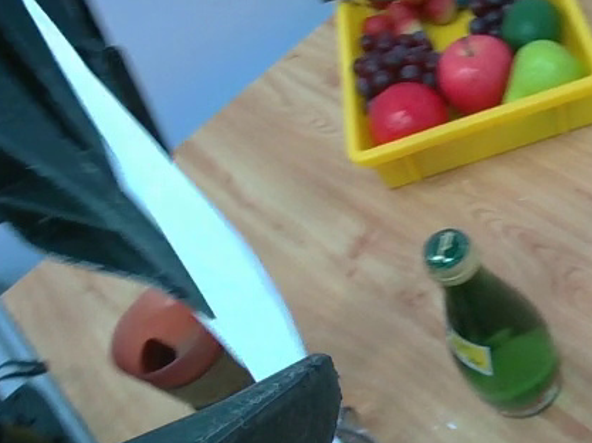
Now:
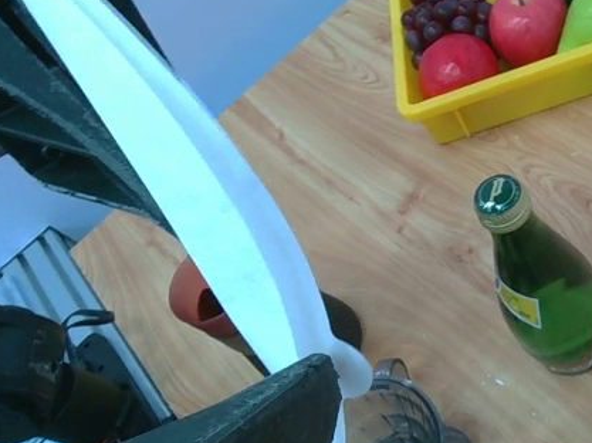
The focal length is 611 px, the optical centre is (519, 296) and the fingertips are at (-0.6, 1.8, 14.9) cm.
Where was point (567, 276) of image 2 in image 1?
[515, 323]
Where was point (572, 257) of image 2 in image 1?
[521, 305]
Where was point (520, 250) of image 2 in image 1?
[469, 301]
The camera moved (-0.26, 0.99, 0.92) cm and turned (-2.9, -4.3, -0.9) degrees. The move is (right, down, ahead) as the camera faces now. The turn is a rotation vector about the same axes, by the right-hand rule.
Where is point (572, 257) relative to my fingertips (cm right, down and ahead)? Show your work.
Match in image 1: (521, 305)
Lens distortion: small
Corrected for the turn = (521, 305) rotated by (2.9, 4.3, 0.9) degrees = (567, 274)
Shift in y = 274 - 257 = 17 px
Pixels from centre = 274 - 296 = -22 px
Depth = (focal length * move down - pixels from centre * move ahead) / shift = (611 * 0.99 - (-22) * 0.92) / 17 = (604.89 - (-20.24)) / 17 = 625.13 / 17 = 36.8 cm
Right of the camera = (x - centre x) * depth / focal length = (572 - 519) * 36.8 / 611 = 3.2 cm
Down from the camera = (y - centre y) * depth / focal length = (257 - 296) * 36.8 / 611 = -2.3 cm
From the fingertips = (right, down, depth) - fingertips = (3.2, -2.3, 36.8) - (-0.6, 1.8, 14.9) = (3.8, -4.1, 21.9) cm
Is that point where the fingertips would close? no
